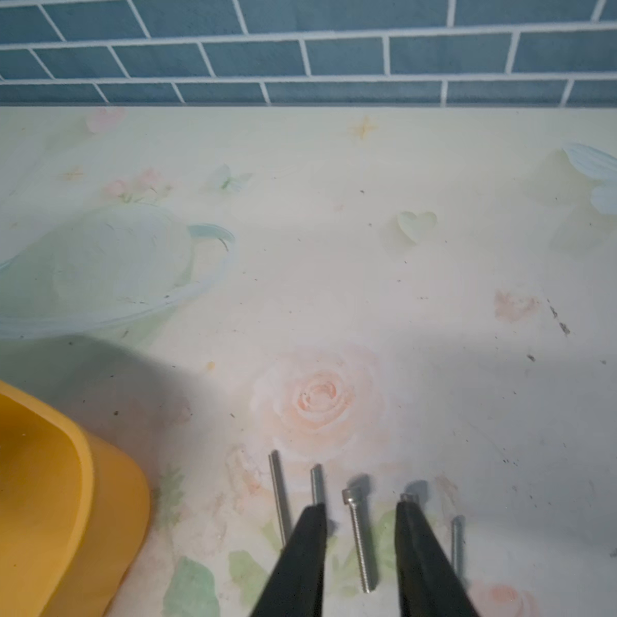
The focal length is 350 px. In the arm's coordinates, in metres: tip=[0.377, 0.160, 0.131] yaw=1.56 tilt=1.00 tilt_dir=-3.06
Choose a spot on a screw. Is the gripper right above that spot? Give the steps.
Screw: pixel (351, 493)
Where the gripper would land: (381, 528)
Offset right in the image ≈ -0.016 m
Offset up in the image ≈ 0.017 m
Image right, in the arm's axes = (cos(yaw), sin(yaw)) = (cos(1.56), sin(1.56)) = (0.011, 1.000)
Image up, in the arm's axes = (-sin(yaw), cos(yaw)) = (-1.000, 0.011)
Move = offset right · image right + offset up · image up = -0.016 · (0.011, 1.000) + 0.017 · (-1.000, 0.011) = (-0.017, -0.016) m
Target = tip + move = (0.377, 0.160) + (-0.017, -0.016) = (0.360, 0.144) m
Distance to move = √((-0.017)² + (-0.016)²) = 0.023 m
Lined up (within 0.02 m)? 0.023 ≥ 0.02, so no
